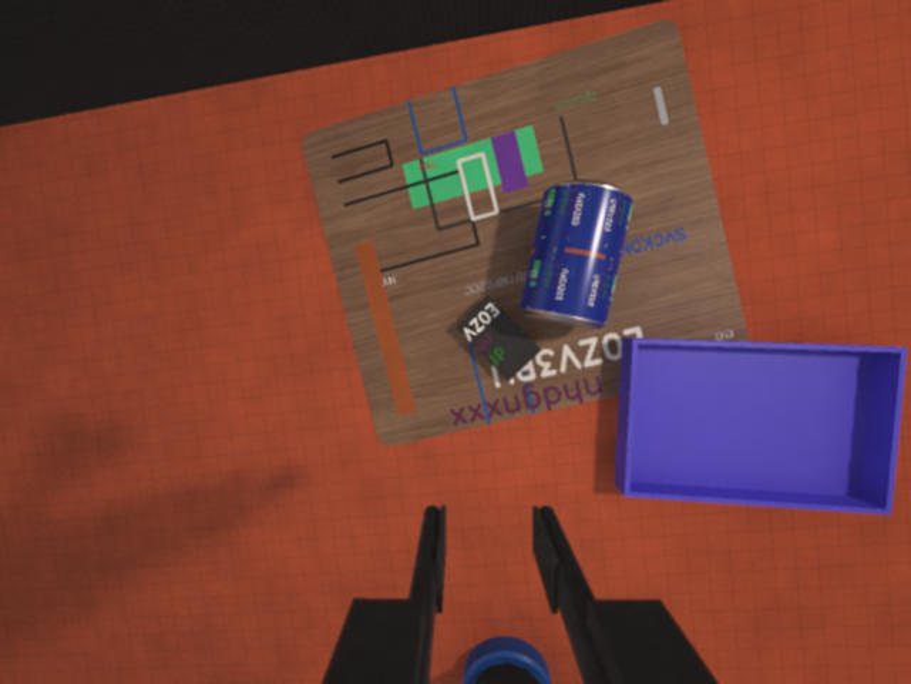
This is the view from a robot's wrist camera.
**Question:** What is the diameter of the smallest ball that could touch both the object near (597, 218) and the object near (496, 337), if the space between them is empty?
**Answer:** about 1.2cm

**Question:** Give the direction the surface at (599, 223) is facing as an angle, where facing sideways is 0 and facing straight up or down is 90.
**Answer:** about 79°

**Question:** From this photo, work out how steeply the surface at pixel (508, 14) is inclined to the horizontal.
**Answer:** about 90°

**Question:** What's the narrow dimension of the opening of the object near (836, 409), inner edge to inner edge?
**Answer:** about 13.4cm

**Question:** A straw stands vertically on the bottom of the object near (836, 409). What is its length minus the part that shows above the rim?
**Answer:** about 2.3cm

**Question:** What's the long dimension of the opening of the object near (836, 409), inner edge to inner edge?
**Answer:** about 21.1cm

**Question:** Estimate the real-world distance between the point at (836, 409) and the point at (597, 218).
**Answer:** about 29.0cm

